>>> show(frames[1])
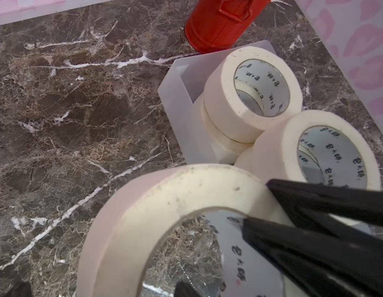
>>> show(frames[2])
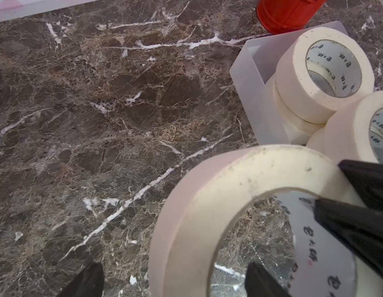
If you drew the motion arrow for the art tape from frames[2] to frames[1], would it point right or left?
left
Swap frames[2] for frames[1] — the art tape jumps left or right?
left
